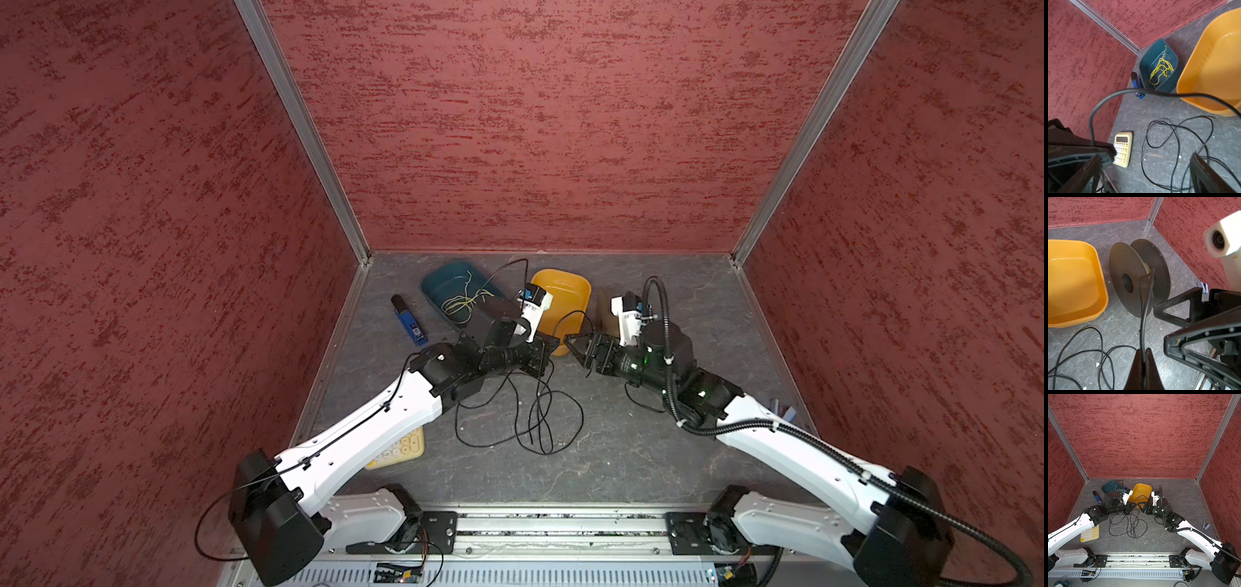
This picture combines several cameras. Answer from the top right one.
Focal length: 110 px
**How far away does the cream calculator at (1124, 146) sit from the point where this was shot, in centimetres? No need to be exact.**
Roughly 48cm.

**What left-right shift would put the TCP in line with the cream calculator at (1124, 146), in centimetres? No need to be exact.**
8cm to the left.

